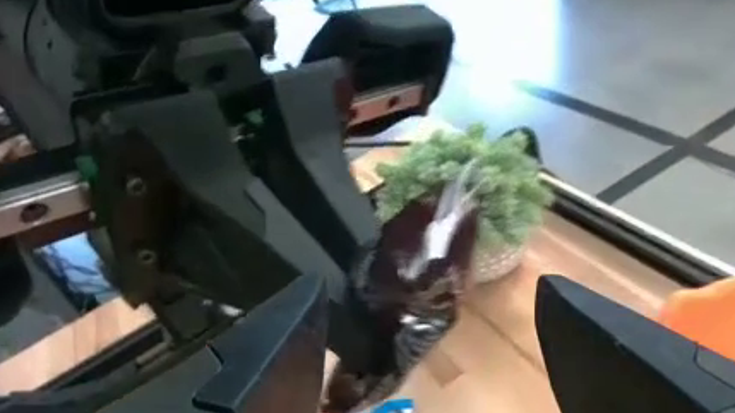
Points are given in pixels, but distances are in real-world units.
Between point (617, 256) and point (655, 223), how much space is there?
1.31 m

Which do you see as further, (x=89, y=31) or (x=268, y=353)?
(x=89, y=31)

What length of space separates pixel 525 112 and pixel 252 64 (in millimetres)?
2392

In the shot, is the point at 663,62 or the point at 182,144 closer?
the point at 182,144

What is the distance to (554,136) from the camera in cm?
219.4

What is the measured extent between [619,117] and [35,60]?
228.1cm

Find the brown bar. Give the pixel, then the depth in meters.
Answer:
(424, 276), 0.113 meters

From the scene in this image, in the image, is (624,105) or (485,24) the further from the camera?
(485,24)

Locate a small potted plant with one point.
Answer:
[475,187]

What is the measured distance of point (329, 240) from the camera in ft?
0.47

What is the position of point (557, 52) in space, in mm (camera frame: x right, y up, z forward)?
(967, 783, 2788)

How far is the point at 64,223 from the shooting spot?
0.487ft

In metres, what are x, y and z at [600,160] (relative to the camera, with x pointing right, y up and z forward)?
(0.843, 0.167, 1.975)

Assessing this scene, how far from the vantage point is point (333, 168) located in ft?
0.49

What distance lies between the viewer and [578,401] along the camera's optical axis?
0.293ft

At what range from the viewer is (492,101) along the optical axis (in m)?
2.58

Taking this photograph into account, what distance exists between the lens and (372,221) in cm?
14.1

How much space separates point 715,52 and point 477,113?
1038 mm

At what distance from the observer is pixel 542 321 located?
0.342 ft
